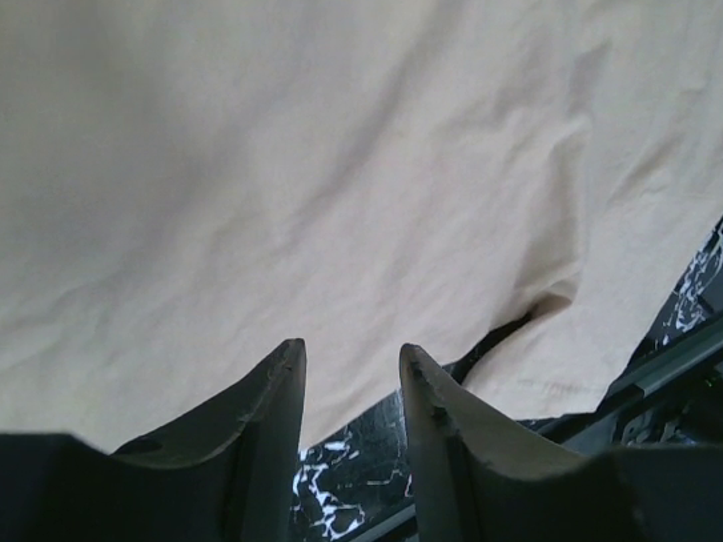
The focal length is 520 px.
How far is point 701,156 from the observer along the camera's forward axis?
31.8 cm

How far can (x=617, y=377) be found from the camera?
0.400 metres

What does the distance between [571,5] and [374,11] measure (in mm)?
98

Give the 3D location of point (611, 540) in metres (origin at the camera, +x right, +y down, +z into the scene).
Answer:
(0.018, 0.019, 0.036)

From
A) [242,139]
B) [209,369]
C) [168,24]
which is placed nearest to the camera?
[168,24]

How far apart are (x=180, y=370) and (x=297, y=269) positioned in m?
0.063

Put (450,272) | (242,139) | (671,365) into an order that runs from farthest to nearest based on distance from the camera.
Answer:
(671,365) → (450,272) → (242,139)

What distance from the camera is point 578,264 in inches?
10.65

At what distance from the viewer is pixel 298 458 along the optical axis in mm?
266

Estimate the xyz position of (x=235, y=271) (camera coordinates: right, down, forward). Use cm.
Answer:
(-4.9, 0.0, 20.1)

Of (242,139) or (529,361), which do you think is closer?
(242,139)

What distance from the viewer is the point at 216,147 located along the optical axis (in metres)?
0.178

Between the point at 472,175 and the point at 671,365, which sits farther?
the point at 671,365

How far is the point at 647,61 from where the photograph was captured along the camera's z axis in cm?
26.5

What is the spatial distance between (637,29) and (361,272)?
0.585 ft

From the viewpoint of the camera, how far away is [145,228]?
6.99 inches

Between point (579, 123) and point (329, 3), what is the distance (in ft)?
0.442

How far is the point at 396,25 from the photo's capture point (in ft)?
0.628

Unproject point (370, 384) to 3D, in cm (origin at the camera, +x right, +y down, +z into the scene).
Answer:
(0.5, 5.8, 26.5)

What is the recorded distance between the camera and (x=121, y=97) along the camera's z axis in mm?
158

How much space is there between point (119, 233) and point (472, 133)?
14.8 cm

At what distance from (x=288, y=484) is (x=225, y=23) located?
0.451 ft

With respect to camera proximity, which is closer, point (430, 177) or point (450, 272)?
point (430, 177)
